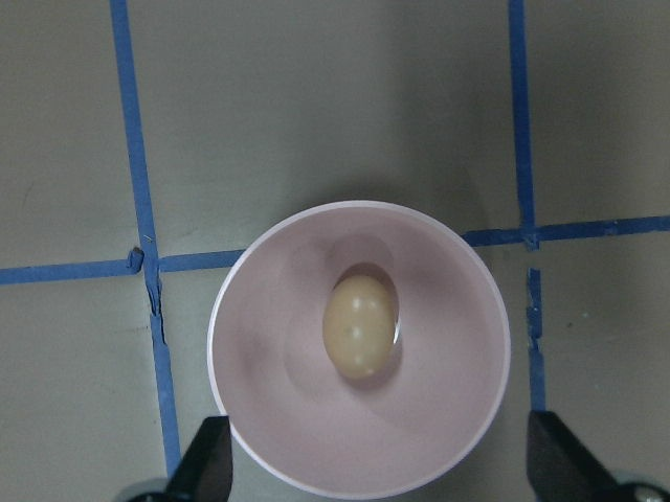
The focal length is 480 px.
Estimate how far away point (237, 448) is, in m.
0.31
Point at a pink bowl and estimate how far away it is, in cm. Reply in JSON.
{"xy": [378, 438], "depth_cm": 27.3}
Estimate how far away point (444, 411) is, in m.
0.27
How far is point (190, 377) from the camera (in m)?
0.30
